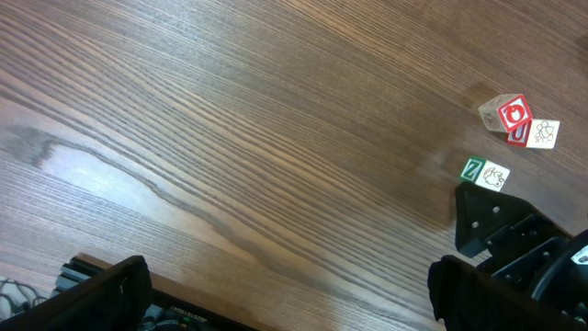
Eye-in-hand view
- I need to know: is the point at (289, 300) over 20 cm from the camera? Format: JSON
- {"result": true}
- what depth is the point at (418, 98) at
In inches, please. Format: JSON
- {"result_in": 12.8}
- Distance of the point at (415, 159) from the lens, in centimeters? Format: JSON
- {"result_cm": 33.8}
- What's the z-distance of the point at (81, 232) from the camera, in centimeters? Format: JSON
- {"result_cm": 33.7}
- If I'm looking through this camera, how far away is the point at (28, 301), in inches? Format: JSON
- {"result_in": 13.6}
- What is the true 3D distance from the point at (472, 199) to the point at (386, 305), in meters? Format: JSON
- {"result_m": 0.180}
